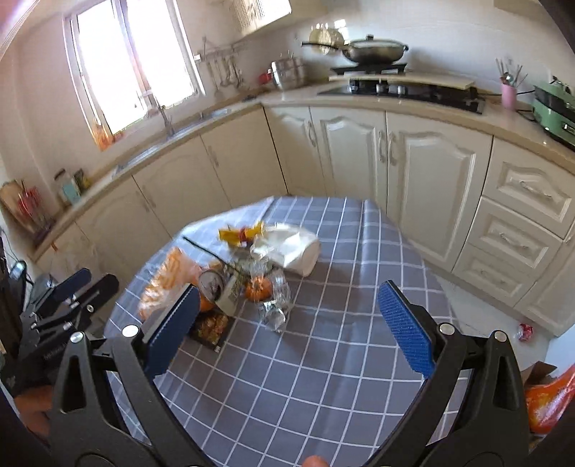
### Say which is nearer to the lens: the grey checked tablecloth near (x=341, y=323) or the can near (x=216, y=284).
The grey checked tablecloth is the nearer one.

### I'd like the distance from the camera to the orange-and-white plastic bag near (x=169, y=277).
It's about 0.263 metres away.

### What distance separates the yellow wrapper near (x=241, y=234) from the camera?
Somewhere near 0.359 metres.

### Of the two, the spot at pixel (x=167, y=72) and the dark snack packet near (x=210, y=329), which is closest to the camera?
The dark snack packet near (x=210, y=329) is the nearer one.

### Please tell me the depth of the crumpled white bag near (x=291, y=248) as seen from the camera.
0.293 metres or so.

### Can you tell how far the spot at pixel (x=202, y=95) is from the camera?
About 1.464 metres from the camera.

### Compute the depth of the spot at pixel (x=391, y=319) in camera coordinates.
0.094 metres from the camera.

